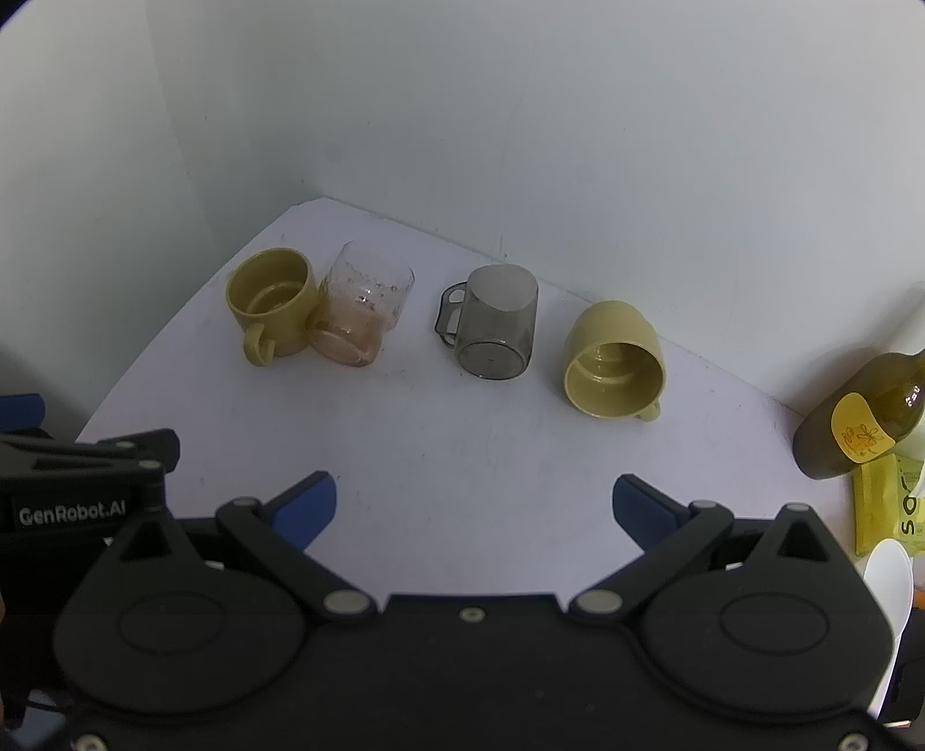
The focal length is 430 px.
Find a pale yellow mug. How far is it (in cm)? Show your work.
Location: (614, 368)
Edge pixels: (611, 418), (620, 301)
Size in pixels = √((620 - 611)² + (418 - 301)²) = 117 px
Actual size ≈ 10.8 cm
Depth = focal length × actual size / size in pixels = 430 × 10.8 / 117 = 39.7 cm
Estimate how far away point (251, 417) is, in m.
0.378
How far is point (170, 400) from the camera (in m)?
0.378
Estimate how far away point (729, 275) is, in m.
0.342
